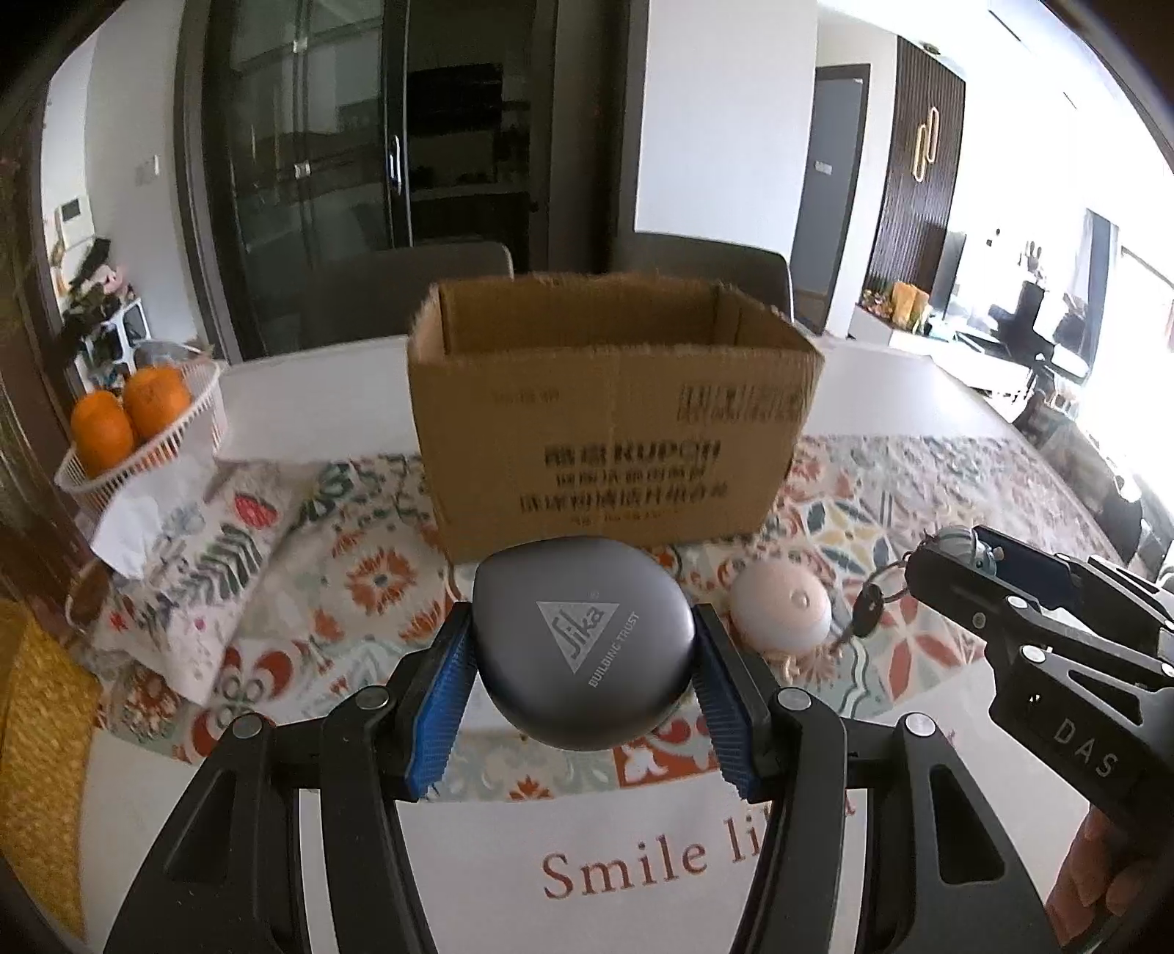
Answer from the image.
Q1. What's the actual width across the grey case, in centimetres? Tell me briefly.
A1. About 5.1 cm.

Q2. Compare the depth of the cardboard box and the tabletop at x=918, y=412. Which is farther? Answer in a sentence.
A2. I'd go with the tabletop.

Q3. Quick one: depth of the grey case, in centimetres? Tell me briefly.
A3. Somewhere near 9.5 cm.

